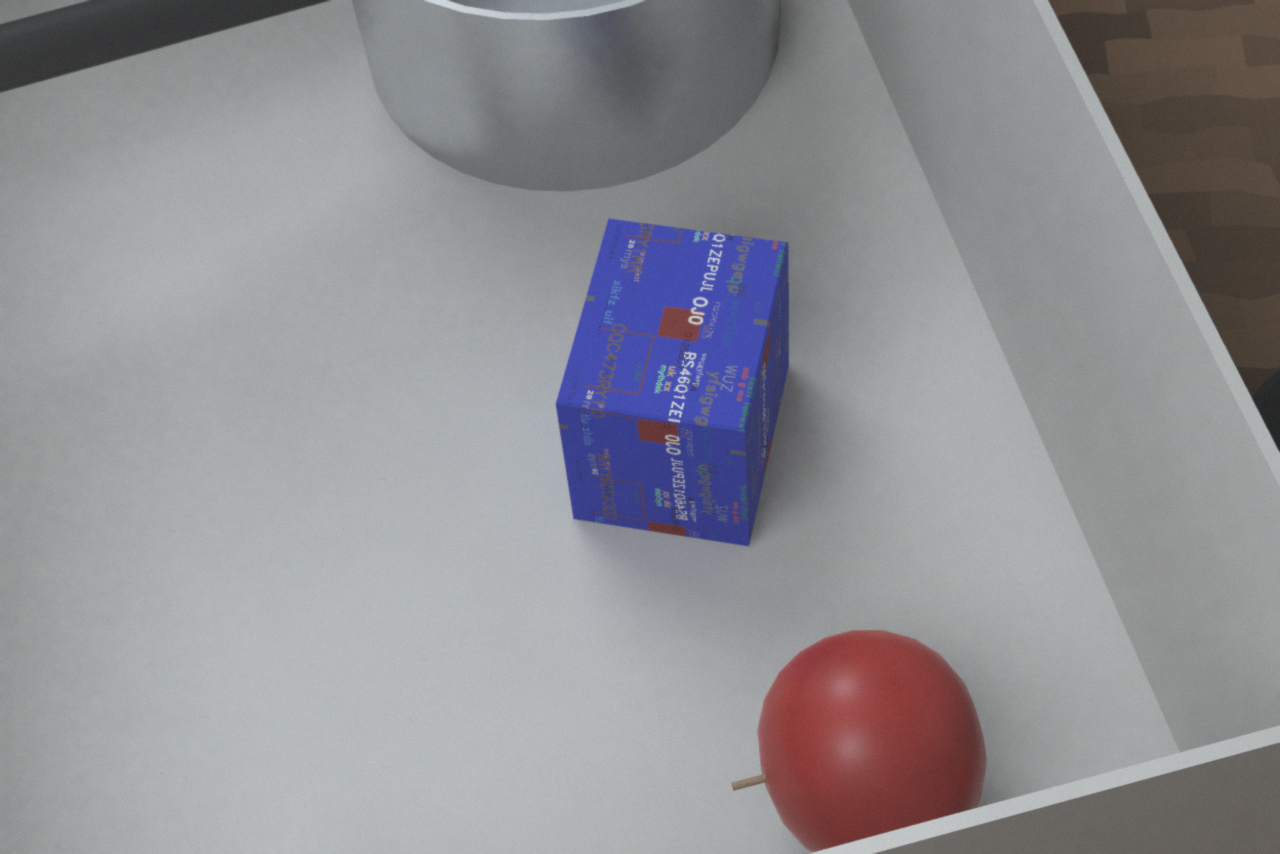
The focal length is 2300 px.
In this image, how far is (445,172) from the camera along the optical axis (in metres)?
0.88

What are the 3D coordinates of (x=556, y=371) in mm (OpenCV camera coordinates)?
(-30, -20, 825)

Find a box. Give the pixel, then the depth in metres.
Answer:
(676, 381), 0.732 metres

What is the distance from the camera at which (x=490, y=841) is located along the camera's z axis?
725 millimetres

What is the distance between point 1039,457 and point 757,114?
0.612 feet

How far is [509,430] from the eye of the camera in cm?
81.2

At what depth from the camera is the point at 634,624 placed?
2.511 ft

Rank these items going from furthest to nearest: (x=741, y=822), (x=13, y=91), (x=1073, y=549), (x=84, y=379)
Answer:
(x=13, y=91), (x=84, y=379), (x=1073, y=549), (x=741, y=822)

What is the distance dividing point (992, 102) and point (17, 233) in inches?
14.75

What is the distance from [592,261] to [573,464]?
0.390 feet

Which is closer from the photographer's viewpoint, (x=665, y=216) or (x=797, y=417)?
(x=797, y=417)

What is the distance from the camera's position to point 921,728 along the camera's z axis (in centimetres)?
66.3

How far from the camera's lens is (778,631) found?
76.1 centimetres

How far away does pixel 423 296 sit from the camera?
848 millimetres

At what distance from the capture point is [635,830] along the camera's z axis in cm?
72.4

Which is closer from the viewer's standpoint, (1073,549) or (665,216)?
(1073,549)

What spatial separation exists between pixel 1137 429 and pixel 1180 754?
16.4cm

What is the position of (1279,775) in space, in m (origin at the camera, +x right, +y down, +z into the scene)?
(0.157, 0.086, 0.564)
